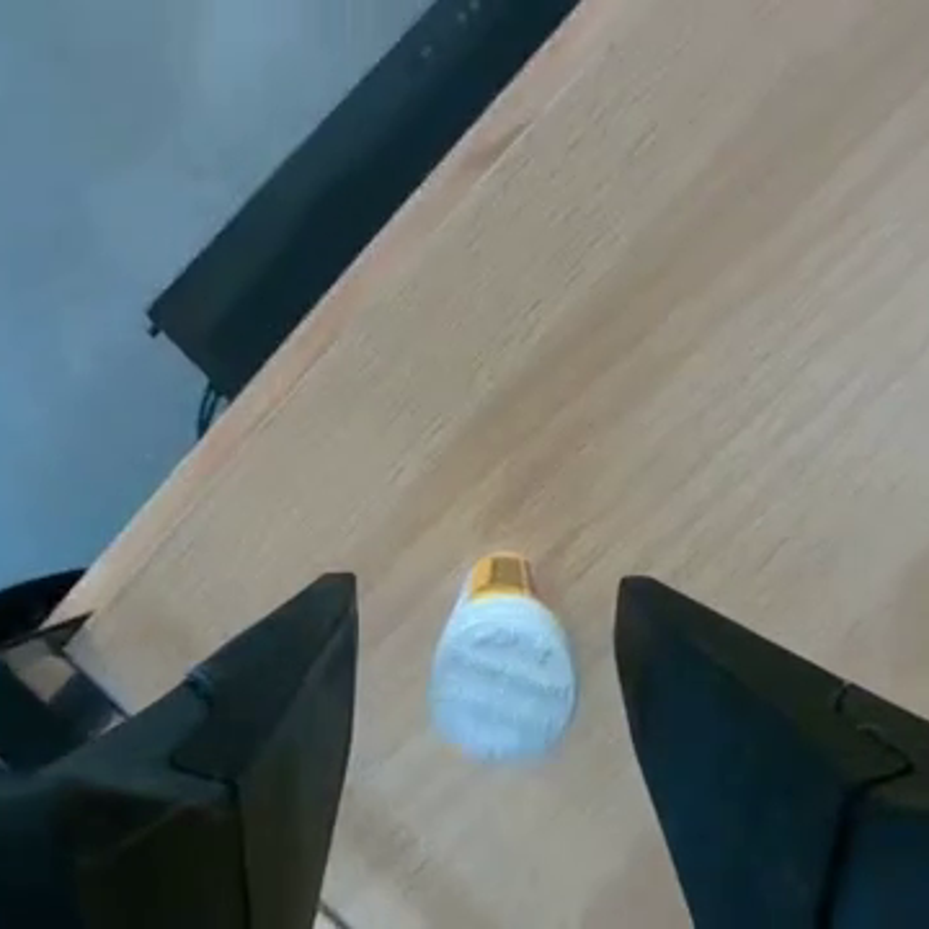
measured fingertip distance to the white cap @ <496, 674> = 1.1 centimeters.
